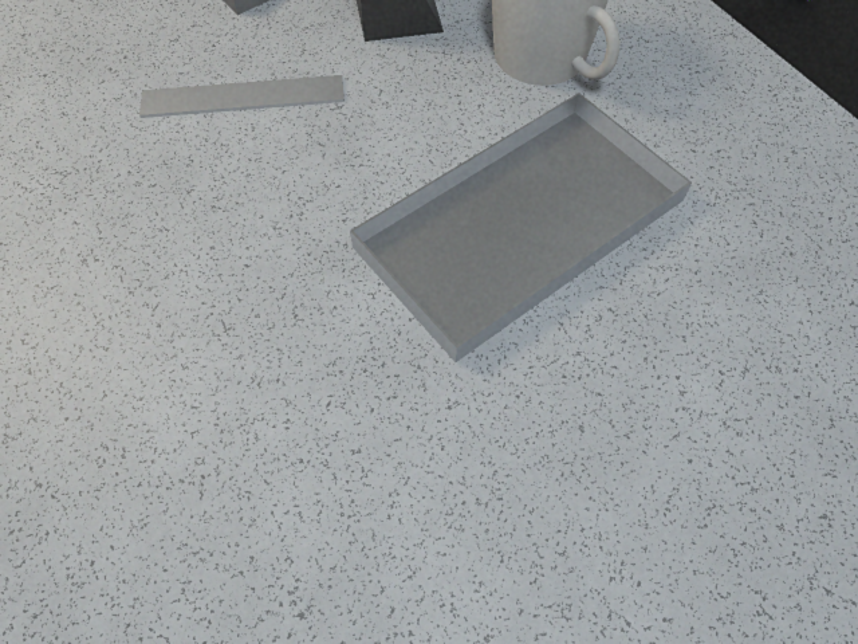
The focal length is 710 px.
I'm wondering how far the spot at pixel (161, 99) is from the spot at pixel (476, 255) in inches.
11.8 inches.

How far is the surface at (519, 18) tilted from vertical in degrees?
4 deg.

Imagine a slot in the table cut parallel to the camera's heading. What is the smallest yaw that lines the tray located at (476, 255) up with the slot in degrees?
52 deg.

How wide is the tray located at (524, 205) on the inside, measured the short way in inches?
4.6 inches.

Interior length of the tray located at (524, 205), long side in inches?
8.7 inches.

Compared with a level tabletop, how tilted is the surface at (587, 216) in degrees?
0 deg.

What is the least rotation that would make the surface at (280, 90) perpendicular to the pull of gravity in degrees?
0 deg.

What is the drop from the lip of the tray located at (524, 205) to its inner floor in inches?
0.7 inches.

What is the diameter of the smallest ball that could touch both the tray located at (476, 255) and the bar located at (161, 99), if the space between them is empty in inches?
5.0 inches.

